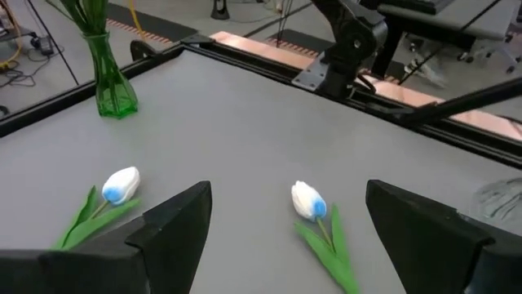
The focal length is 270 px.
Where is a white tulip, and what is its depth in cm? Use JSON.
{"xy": [308, 202], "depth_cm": 30.1}
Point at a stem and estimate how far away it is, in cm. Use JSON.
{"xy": [320, 221], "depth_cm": 30.0}
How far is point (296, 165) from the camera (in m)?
0.381
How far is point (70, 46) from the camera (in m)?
2.525
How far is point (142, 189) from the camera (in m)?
0.329
